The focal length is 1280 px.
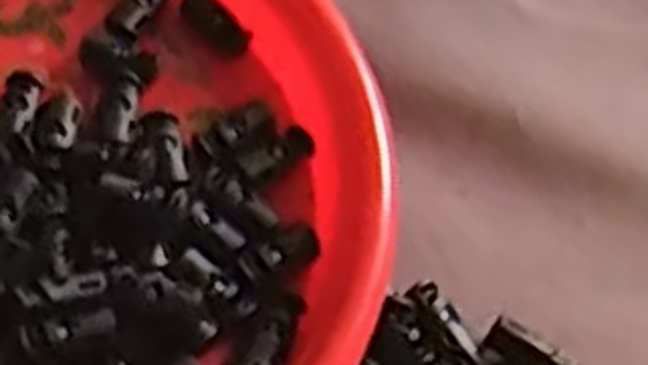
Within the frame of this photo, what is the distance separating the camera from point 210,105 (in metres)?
0.42

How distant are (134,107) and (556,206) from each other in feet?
0.46

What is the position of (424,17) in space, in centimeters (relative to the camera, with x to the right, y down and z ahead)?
(3.5, -5.7, 44.7)

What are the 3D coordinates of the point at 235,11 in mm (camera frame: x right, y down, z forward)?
(-30, -58, 433)

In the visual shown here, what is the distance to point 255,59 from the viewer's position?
0.43 metres

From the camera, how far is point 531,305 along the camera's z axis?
40.5 cm

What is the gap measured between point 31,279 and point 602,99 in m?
0.20

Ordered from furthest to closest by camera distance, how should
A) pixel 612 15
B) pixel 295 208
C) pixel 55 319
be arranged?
pixel 612 15 > pixel 295 208 > pixel 55 319

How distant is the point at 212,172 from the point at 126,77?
4.7 cm

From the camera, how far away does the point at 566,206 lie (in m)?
0.42

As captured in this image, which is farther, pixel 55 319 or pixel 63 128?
pixel 63 128

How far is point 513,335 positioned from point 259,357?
7.6cm

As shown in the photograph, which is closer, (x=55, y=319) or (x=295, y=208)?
(x=55, y=319)

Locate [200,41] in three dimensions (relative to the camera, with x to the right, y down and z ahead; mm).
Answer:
(-42, -48, 431)

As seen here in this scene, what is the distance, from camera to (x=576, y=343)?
0.40 meters

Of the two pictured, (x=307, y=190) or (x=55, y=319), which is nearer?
(x=55, y=319)

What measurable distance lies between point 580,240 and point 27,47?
7.63 inches

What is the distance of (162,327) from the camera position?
372 mm

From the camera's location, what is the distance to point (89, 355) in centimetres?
36.5

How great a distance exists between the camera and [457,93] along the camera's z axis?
1.429ft

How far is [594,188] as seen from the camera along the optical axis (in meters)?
0.42

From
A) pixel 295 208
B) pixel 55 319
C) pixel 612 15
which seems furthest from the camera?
pixel 612 15

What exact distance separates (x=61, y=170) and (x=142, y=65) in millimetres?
48
